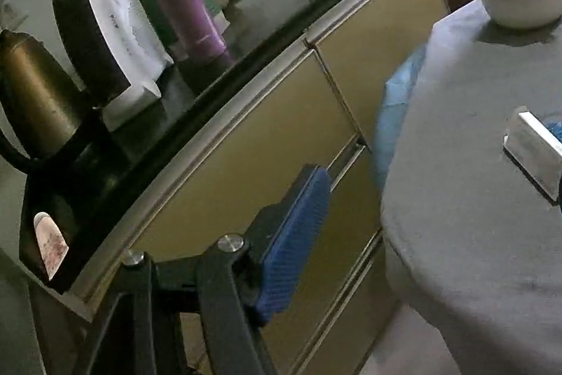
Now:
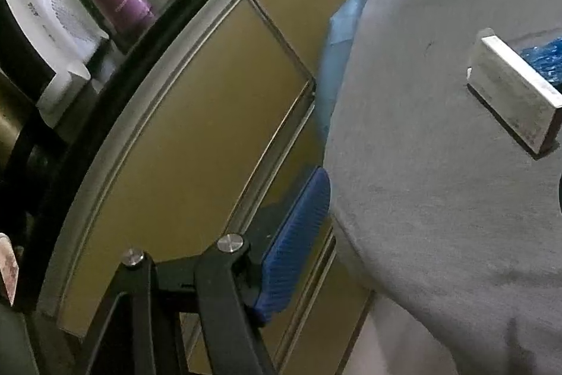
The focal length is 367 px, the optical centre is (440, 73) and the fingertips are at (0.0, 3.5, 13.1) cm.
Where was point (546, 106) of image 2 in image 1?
out of view
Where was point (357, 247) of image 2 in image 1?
[410, 266]
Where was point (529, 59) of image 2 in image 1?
[553, 131]
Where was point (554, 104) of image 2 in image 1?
out of view
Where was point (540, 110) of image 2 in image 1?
[560, 168]
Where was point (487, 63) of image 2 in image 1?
[521, 133]
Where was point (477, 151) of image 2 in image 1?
[509, 198]
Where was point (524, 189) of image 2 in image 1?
[544, 227]
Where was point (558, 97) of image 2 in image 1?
out of view
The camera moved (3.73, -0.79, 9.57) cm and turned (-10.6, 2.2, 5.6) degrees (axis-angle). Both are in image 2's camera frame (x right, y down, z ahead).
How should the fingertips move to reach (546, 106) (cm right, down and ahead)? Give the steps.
In image 1: out of view, so can't triangulate
Depth by eye ≈ 25.3 cm
Right of the camera ≈ 7.5 cm
Down from the camera ≈ 2.3 cm
From the fingertips = (right, down, depth) - fingertips = (7.5, 2.3, 25.3) - (0.0, 3.5, 13.1) = (7.5, -1.2, 12.2) cm
Would the fingertips close on that exact spot? no
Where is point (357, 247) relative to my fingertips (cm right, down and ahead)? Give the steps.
In image 1: (410, 266)
Lens distortion: too large to triangulate
Depth by eye ≈ 26.4 cm
Right of the camera ≈ -6.6 cm
Down from the camera ≈ 13.9 cm
From the fingertips = (right, down, depth) - fingertips = (-6.6, 13.9, 26.4) - (0.0, 3.5, 13.1) = (-6.6, 10.4, 13.3) cm
Would the fingertips close on that exact spot? no
